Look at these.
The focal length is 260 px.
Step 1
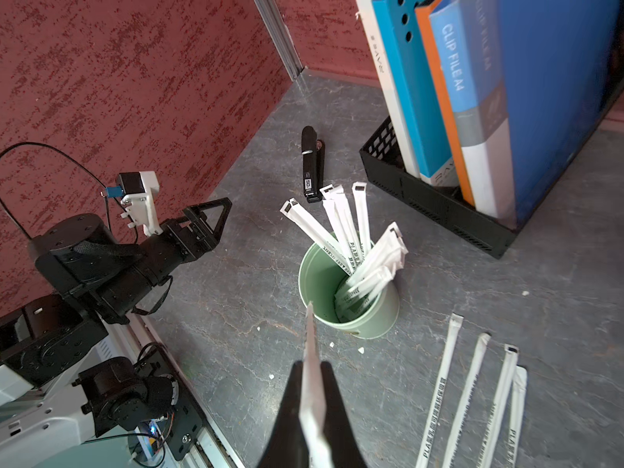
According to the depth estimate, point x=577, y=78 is 299 mm from the camera.
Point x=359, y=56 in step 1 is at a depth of 620 mm.
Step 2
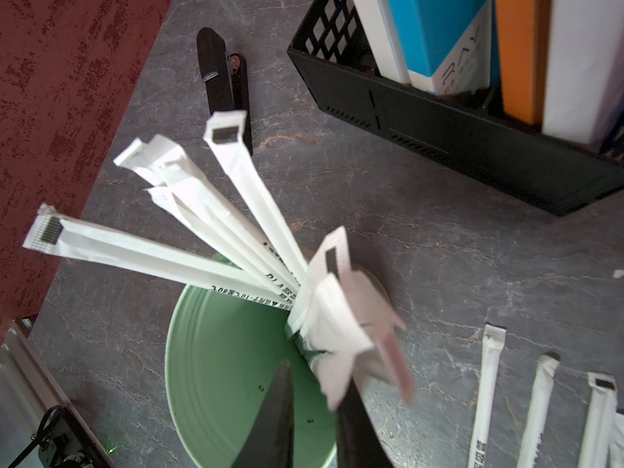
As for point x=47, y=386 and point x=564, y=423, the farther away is point x=47, y=386.
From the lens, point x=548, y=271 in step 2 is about 208 mm away.
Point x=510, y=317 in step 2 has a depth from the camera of 213 mm.
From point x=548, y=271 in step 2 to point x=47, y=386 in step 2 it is 668 mm.
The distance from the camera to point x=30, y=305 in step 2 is 498 mm.
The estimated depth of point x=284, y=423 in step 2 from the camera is 75 mm.
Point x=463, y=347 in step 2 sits 222 mm from the camera.
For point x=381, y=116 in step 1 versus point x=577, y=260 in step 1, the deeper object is point x=381, y=116 in step 1.
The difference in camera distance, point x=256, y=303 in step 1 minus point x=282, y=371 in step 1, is 68 mm.
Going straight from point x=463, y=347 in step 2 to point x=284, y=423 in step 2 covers 204 mm.
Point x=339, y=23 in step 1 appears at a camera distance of 578 mm.
